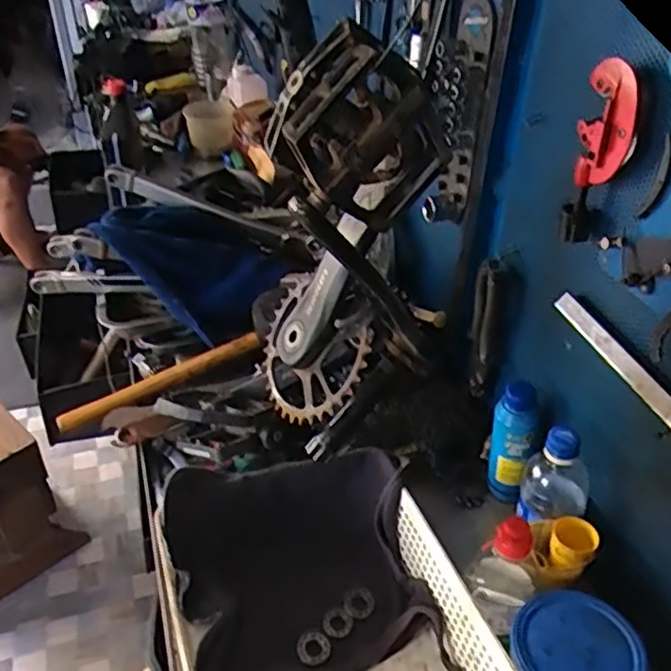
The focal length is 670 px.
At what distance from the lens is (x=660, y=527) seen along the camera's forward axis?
1.909 feet

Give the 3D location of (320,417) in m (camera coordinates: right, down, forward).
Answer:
(-0.012, 0.068, 0.552)

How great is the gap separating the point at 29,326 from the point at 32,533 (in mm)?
528

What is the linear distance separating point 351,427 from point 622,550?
0.295 m

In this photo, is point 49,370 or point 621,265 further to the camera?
point 49,370

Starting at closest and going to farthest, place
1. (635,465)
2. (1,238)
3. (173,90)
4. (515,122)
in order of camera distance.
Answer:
(635,465) < (515,122) < (173,90) < (1,238)

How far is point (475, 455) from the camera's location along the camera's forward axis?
0.804m

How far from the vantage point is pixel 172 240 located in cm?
91.2

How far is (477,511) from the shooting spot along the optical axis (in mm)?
762

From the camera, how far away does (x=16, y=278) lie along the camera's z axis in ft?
8.448

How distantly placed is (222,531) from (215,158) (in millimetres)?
1073

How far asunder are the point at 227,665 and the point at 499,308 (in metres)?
0.455

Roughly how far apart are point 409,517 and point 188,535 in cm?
22.0

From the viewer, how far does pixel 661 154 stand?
50.2 cm

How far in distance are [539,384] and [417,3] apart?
0.482 meters

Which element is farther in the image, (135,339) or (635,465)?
(135,339)

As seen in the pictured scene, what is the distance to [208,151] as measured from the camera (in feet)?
5.023

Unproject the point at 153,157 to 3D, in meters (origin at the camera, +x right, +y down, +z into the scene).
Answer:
(-0.434, -0.423, 1.586)

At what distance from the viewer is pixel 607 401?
0.627m

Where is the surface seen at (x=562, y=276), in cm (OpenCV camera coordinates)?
(22.4, -5.8, 66.0)

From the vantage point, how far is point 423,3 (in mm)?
801

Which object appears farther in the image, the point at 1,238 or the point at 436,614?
the point at 1,238

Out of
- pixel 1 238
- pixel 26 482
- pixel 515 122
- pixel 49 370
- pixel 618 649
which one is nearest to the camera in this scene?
pixel 618 649
